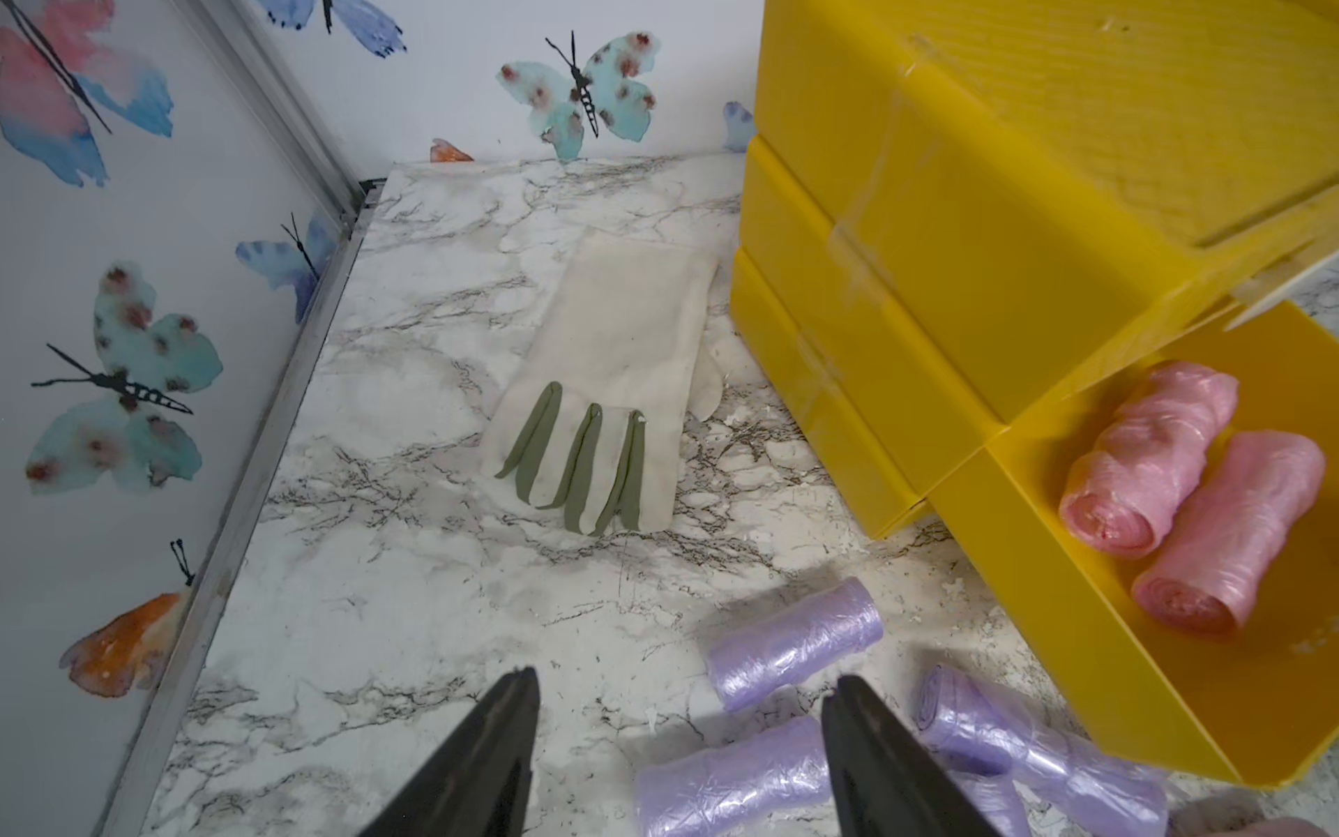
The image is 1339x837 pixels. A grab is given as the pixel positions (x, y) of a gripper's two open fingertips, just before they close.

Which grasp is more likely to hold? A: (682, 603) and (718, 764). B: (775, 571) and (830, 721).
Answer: B

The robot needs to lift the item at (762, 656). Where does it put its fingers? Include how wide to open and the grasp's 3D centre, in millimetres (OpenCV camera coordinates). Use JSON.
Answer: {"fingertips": [[767, 596], [813, 703]], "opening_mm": 59, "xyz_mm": [68, 124, 282]}

